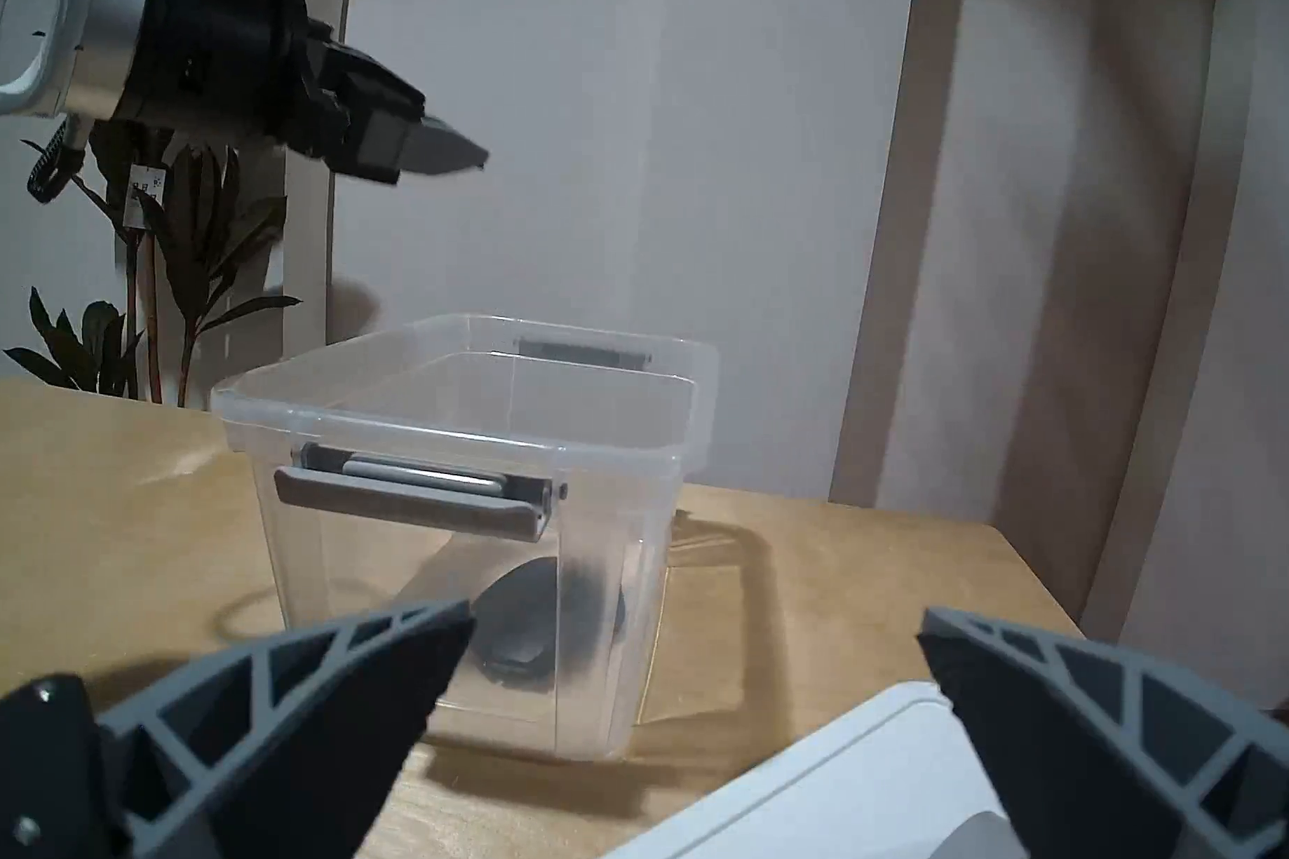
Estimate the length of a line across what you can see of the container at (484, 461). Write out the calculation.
True size ~ 16.5 cm
Edge pixels: (260, 504), (665, 554)
Size in the image = sqrt((665 - 260)**2 + (554 - 504)**2) = 408 px
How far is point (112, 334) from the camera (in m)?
1.34
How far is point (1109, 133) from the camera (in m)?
1.53
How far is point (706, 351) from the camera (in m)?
0.49
